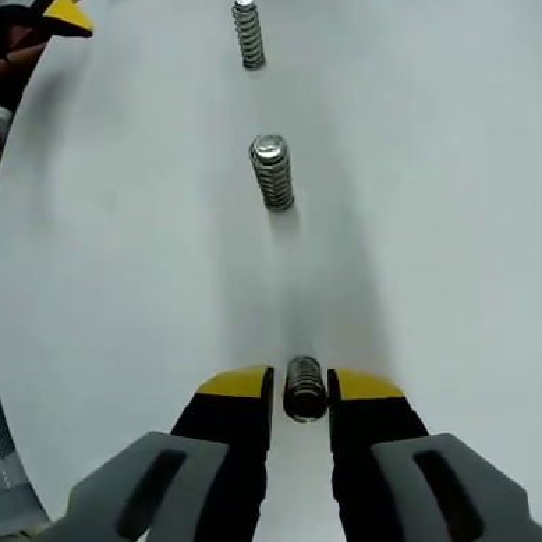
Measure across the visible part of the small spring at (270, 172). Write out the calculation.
Physical size ≈ 1.4 cm
Endpoints: (256, 174), (290, 170)
Size in the image = √((290 - 256)² + (174 - 170)²) = 34 px
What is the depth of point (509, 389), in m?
0.133
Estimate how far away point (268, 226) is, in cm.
16.0
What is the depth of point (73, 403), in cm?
13.4
